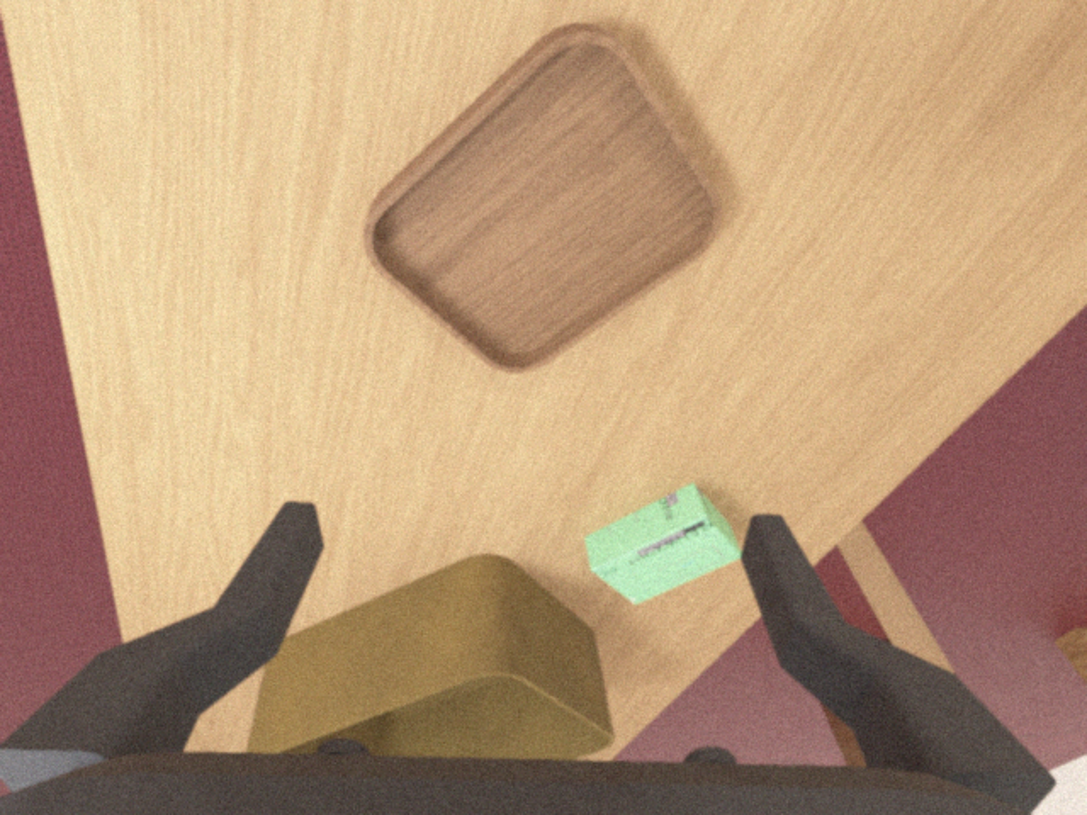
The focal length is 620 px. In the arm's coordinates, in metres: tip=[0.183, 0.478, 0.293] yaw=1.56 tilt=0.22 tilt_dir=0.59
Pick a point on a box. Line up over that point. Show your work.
Box: pixel (663, 545)
Where the gripper would land: (483, 138)
Error right in the image ~ 0.113 m
Error up in the image ~ -0.263 m
Image right, in the arm's axes = (cos(yaw), sin(yaw)) = (cos(1.56), sin(1.56)) = (0.011, 1.000)
Image up, in the arm's axes = (-sin(yaw), cos(yaw)) = (-1.000, 0.011)
Move = error right * image right + error up * image up = 0.113 * (0.011, 1.000) + (-0.263) * (-1.000, 0.011) = (0.264, 0.110) m
Target = tip + move = (0.183, 0.478) + (0.264, 0.110) = (0.447, 0.588) m
Distance to move = sqrt(0.264**2 + 0.110**2) = 0.286 m
Lined up before the move (within 0.02 m)? 0.286 >= 0.02, so no
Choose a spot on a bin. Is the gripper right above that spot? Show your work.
Bin: pixel (433, 654)
Where the gripper would land: (483, 138)
Error right in the image ~ -0.047 m
Error up in the image ~ -0.317 m
Image right, in the arm's axes = (cos(yaw), sin(yaw)) = (cos(1.56), sin(1.56)) = (0.011, 1.000)
Image up, in the arm's axes = (-sin(yaw), cos(yaw)) = (-1.000, 0.011)
Move = error right * image right + error up * image up = -0.047 * (0.011, 1.000) + (-0.317) * (-1.000, 0.011) = (0.316, -0.050) m
Target = tip + move = (0.183, 0.478) + (0.316, -0.050) = (0.499, 0.428) m
Distance to move = sqrt(0.316**2 + (-0.050)**2) = 0.320 m
Lined up (within 0.02 m)? 0.320 >= 0.02, so no
